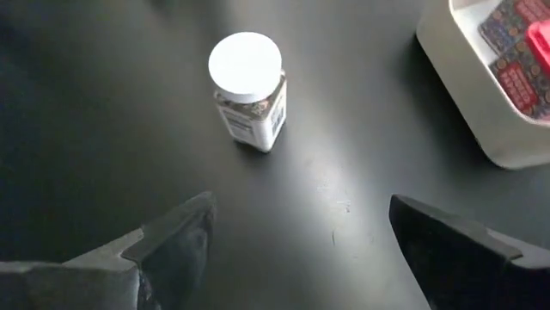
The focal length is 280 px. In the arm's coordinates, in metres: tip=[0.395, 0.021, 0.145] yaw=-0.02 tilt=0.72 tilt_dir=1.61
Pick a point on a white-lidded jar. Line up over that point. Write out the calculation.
White-lidded jar: at (247, 86)
Where the gripper would land: (295, 237)
Offset right in the picture ≈ -0.031 m
Offset up in the picture ≈ 0.081 m
Picture right, in the arm's axes = (cos(yaw), sin(yaw)) = (cos(-0.02), sin(-0.02)) = (1.000, -0.020)
Picture up, in the arm's axes = (-sin(yaw), cos(yaw)) = (0.020, 1.000)
Move = offset right × picture right + offset up × picture up = -0.031 × (1.000, -0.020) + 0.081 × (0.020, 1.000) = (-0.029, 0.082) m
New position = tip + move = (0.395, 0.021) + (-0.029, 0.082) = (0.366, 0.103) m
Length of the move = √((-0.029)² + 0.082²) = 0.087 m
Lined up already (within 0.02 m)? 0.087 ≥ 0.02, so no
